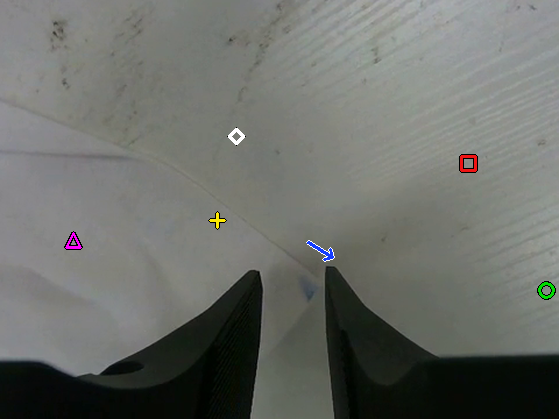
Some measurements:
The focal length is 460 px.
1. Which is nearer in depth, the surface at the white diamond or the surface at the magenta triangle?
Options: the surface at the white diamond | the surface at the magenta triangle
the surface at the white diamond
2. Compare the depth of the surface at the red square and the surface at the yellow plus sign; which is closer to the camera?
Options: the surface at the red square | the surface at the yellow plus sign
the surface at the red square
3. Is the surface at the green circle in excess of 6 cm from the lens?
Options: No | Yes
Yes
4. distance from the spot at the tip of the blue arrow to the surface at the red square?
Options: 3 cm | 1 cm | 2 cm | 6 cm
6 cm
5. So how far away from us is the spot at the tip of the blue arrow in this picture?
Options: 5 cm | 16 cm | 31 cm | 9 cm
16 cm
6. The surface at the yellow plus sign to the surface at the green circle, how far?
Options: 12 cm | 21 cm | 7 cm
12 cm
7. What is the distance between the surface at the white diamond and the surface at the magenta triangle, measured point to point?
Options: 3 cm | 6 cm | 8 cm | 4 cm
8 cm
